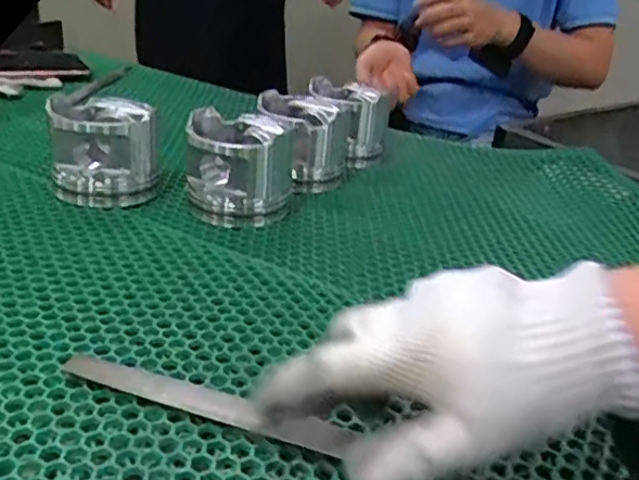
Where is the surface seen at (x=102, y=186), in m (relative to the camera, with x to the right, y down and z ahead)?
(-0.192, -0.047, 0.568)

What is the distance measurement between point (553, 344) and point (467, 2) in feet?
2.463

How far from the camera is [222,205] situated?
54.9cm

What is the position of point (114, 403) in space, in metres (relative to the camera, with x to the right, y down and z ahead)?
(-0.109, 0.087, 0.341)

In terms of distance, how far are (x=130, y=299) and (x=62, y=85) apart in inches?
21.36

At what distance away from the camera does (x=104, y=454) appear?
31.1 centimetres

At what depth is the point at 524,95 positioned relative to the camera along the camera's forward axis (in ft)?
3.659

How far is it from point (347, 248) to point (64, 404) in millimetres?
258

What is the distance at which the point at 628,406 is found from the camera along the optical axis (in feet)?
0.773

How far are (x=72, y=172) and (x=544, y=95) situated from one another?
2.869ft

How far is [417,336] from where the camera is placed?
25.4 centimetres

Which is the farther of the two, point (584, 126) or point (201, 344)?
point (584, 126)

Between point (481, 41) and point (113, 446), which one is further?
point (481, 41)

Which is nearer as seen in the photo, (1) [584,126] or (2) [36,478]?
(2) [36,478]

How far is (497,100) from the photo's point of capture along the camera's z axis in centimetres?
109.6

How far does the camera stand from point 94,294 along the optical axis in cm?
43.3

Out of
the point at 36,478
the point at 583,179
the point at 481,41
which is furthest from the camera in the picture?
the point at 481,41

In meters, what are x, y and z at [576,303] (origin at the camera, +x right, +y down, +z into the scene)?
(0.101, 0.025, 0.250)

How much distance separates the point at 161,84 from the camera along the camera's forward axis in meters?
0.931

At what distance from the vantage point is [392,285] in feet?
1.577

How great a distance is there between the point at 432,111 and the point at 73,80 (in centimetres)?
56.0

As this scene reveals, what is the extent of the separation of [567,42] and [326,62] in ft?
2.347

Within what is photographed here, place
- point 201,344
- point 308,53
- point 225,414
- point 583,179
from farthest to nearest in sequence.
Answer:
point 308,53 > point 583,179 > point 201,344 > point 225,414
